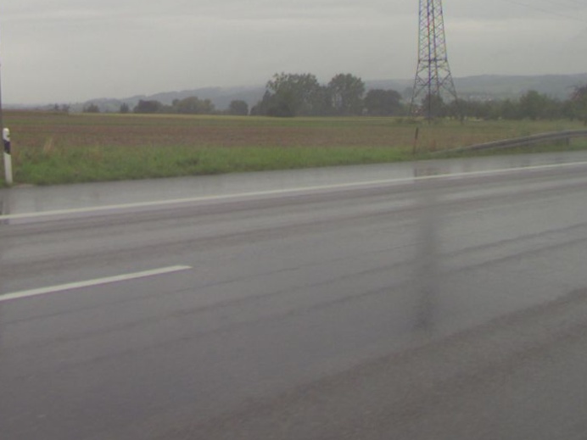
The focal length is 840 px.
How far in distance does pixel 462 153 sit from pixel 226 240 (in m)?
20.8

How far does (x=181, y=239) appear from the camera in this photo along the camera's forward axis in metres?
9.61

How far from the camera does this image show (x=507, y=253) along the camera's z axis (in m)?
9.62

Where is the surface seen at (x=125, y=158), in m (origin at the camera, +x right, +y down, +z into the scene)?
(-3.95, -1.36, 19.96)

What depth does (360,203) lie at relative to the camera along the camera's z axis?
547 inches

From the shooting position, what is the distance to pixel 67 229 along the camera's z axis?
9995 mm

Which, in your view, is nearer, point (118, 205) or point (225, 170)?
point (118, 205)

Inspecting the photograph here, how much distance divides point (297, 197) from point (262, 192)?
3.64 ft

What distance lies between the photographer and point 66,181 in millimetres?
16319

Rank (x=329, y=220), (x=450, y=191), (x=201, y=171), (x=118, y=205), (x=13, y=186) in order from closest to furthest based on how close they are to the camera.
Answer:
(x=329, y=220) < (x=118, y=205) < (x=13, y=186) < (x=450, y=191) < (x=201, y=171)

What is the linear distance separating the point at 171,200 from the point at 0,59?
19.8 feet

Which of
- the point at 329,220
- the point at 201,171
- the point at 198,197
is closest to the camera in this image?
the point at 329,220

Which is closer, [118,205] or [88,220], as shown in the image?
[88,220]

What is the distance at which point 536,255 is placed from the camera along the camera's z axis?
9.51 meters

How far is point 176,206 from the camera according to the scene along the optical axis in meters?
12.7

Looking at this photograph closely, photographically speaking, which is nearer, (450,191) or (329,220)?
(329,220)

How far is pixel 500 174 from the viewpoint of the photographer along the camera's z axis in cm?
2078

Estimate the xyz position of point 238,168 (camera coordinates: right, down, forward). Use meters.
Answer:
(-1.31, -1.18, 20.68)

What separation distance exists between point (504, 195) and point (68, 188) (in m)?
7.55

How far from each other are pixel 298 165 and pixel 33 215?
1187 centimetres

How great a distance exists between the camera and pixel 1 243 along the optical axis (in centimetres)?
878

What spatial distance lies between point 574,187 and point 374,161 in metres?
7.90

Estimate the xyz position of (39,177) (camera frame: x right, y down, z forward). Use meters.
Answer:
(-4.87, -0.72, 15.88)
